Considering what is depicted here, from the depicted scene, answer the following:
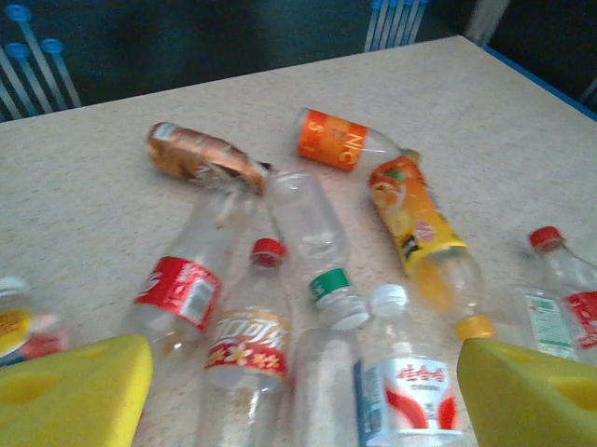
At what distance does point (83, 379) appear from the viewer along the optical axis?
0.067 metres

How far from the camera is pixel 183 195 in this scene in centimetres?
42.2

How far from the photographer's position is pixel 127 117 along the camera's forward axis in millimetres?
501

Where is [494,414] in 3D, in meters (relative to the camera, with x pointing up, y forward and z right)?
(-0.041, 0.077, 0.042)

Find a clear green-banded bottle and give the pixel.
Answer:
[324,279]

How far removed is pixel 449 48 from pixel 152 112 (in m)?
0.589

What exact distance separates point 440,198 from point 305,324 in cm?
24.6

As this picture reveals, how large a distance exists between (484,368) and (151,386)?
0.901 ft

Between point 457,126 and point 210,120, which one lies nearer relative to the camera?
point 210,120

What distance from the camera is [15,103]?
46.5cm

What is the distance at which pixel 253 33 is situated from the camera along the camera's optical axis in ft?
1.811

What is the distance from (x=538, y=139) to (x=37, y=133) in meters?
0.720

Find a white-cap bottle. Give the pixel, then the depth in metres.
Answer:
(403, 382), 0.254 metres

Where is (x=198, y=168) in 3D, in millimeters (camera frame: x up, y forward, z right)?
(60, 397, -110)

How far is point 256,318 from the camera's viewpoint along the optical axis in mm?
275

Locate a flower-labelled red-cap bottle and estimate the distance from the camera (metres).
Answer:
(244, 346), 0.260 metres

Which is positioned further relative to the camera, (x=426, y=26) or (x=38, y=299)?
(x=426, y=26)

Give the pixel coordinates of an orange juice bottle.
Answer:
(417,227)

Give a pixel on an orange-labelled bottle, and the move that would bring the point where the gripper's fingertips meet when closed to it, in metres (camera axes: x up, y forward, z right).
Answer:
[338,142], offset (0.129, 0.337, 0.046)

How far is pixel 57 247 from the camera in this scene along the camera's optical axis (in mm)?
365

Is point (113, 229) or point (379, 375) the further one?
point (113, 229)

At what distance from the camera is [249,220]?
384 millimetres
